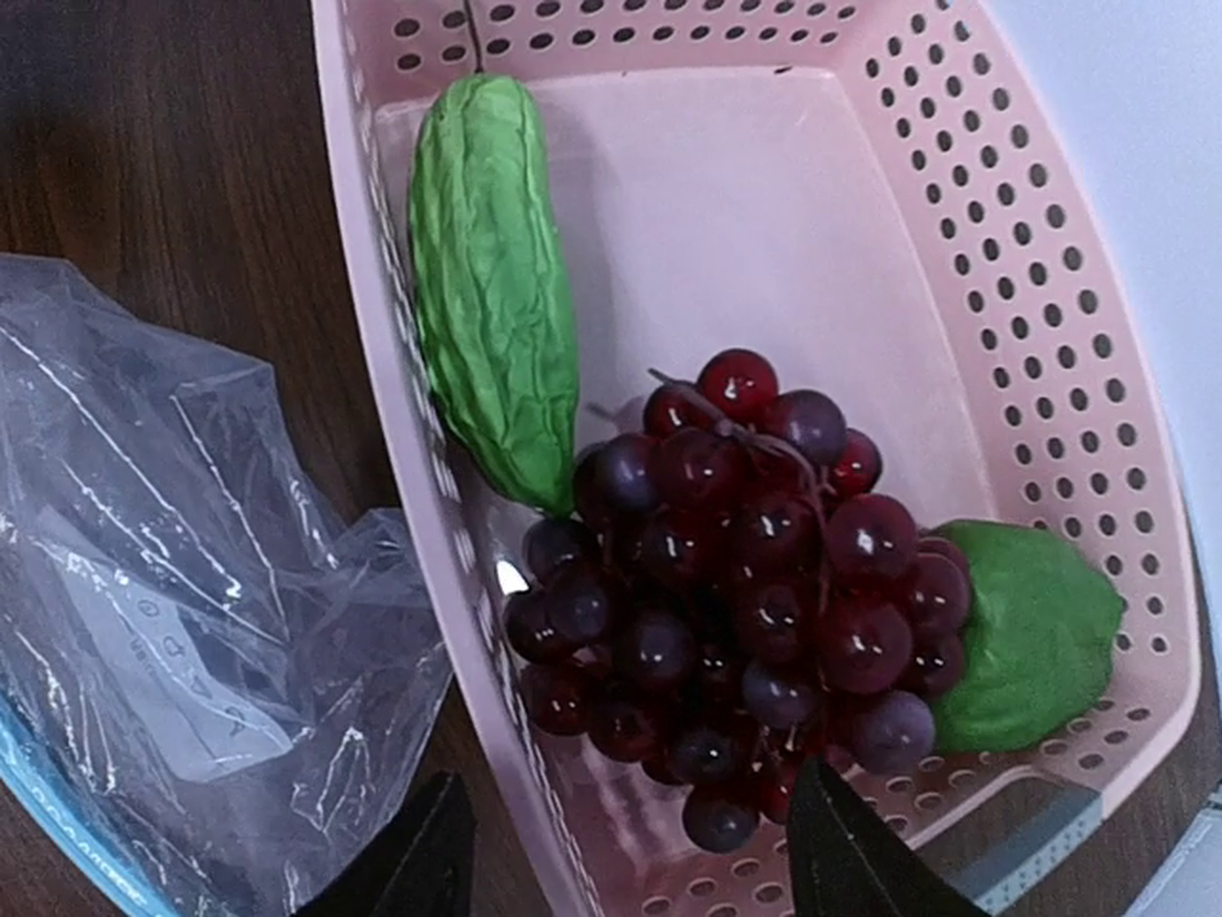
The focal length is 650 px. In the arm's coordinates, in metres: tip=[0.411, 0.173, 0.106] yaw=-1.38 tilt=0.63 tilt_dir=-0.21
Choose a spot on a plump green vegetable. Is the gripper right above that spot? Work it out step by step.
Plump green vegetable: pixel (493, 300)
Where the gripper would land: (559, 709)
Offset right in the picture ≈ -0.019 m
Offset up in the picture ≈ 0.099 m
Picture right, in the arm's axes = (cos(yaw), sin(yaw)) = (cos(-1.38), sin(-1.38)) = (0.190, -0.982)
Picture up, in the arm's axes = (-sin(yaw), cos(yaw)) = (0.982, 0.190)
Move = offset right * picture right + offset up * picture up = -0.019 * (0.190, -0.982) + 0.099 * (0.982, 0.190) = (0.094, 0.037) m
New position = tip + move = (0.411, 0.173) + (0.094, 0.037) = (0.505, 0.210) m
Distance to move = sqrt(0.094^2 + 0.037^2) = 0.101 m
Lined up (within 0.02 m)? 0.101 >= 0.02, so no
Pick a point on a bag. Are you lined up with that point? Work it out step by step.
Bag: pixel (226, 667)
Where the gripper would land: (559, 709)
Offset right in the picture ≈ -0.096 m
Offset up in the picture ≈ 0.006 m
Picture right, in the arm's axes = (cos(yaw), sin(yaw)) = (cos(-1.38), sin(-1.38)) = (0.190, -0.982)
Picture up, in the arm's axes = (-sin(yaw), cos(yaw)) = (0.982, 0.190)
Move = offset right * picture right + offset up * picture up = -0.096 * (0.190, -0.982) + 0.006 * (0.982, 0.190) = (-0.012, 0.095) m
New position = tip + move = (0.411, 0.173) + (-0.012, 0.095) = (0.399, 0.268) m
Distance to move = sqrt((-0.012)^2 + 0.095^2) = 0.096 m
Lined up (within 0.02 m)? 0.096 >= 0.02, so no
